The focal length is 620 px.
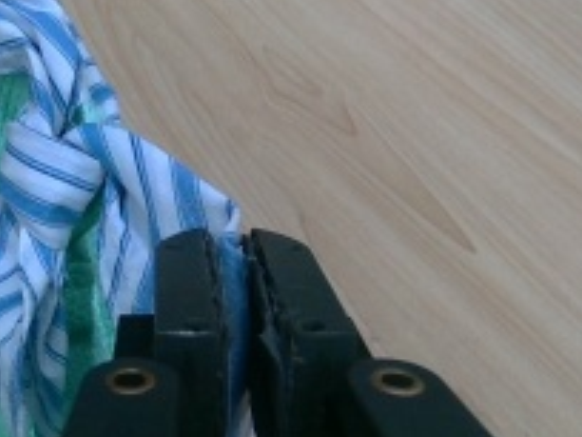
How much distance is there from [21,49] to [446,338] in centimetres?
19.5

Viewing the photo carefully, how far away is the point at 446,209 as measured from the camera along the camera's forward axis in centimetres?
28.3

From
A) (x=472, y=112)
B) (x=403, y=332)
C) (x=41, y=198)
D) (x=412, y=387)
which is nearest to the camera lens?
(x=412, y=387)

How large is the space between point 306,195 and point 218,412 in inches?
7.84

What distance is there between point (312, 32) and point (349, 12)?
2.6 centimetres

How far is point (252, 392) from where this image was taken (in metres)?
0.088

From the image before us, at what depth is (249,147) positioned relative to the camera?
0.273 metres

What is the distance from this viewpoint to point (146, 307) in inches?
3.66

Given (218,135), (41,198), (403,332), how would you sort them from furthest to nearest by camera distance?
(218,135)
(403,332)
(41,198)

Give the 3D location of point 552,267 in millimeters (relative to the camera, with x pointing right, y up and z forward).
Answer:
(107, -21, 283)

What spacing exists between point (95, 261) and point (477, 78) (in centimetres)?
26.8

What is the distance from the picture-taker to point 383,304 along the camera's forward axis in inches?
10.02

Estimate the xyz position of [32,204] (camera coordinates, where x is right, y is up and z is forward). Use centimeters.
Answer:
(-4.0, 0.2, 9.2)

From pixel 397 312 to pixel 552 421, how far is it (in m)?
0.068

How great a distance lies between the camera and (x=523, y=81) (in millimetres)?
332

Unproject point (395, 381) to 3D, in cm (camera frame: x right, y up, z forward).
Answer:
(1.1, -1.9, 7.3)

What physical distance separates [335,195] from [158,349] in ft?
0.676

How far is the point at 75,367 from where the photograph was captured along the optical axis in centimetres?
10.0

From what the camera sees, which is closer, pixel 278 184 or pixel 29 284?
pixel 29 284

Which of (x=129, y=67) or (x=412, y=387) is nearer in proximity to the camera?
(x=412, y=387)

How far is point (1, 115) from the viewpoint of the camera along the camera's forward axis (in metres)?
0.130

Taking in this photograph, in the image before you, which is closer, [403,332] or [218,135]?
[403,332]

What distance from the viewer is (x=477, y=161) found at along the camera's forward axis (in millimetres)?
301
